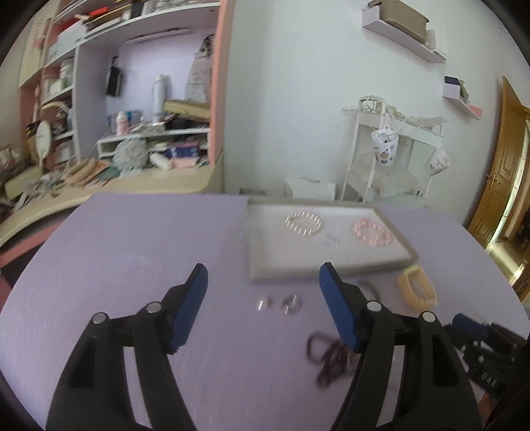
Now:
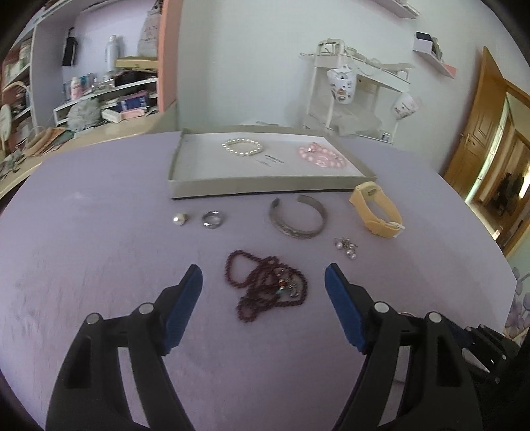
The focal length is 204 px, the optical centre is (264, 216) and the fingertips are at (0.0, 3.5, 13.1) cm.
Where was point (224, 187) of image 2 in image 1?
[299, 274]
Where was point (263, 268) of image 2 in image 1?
[334, 348]
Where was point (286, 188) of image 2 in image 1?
[348, 274]
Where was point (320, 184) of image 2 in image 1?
[375, 269]
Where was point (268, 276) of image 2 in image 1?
[338, 354]
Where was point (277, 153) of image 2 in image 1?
[334, 230]
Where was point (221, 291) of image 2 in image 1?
[304, 368]
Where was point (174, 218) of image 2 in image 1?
[258, 305]
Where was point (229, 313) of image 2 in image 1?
[310, 383]
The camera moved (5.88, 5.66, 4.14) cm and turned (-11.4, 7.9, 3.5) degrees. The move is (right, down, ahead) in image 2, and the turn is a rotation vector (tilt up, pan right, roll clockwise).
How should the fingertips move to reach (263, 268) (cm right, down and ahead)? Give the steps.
Same point in image 1: (334, 348)
Lens distortion: too large to triangulate
Estimated depth ≈ 17.3 cm
Right of the camera = (x - centre x) × depth / focal length = (263 - 264) × 17.3 / 204 = -0.1 cm
Down from the camera = (y - centre y) × depth / focal length = (268 - 216) × 17.3 / 204 = 4.4 cm
From the fingertips = (right, down, depth) - fingertips = (-0.1, 4.4, 17.3) - (0.0, 3.5, 13.1) = (-0.1, 0.9, 4.2) cm
Would the fingertips close on that exact spot? no
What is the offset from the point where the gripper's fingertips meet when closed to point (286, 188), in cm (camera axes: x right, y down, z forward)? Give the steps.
Same point in image 1: (348, 274)
Lens distortion: too large to triangulate
Estimated depth ≈ 25.4 cm
Right of the camera = (x - centre x) × depth / focal length = (286 - 264) × 25.4 / 204 = 2.7 cm
Down from the camera = (y - centre y) × depth / focal length = (188 - 216) × 25.4 / 204 = -3.5 cm
From the fingertips = (right, down, depth) - fingertips = (2.7, -3.5, 25.4) - (0.0, 3.5, 13.1) = (2.7, -7.0, 12.3) cm
Would the fingertips close on that exact spot? no
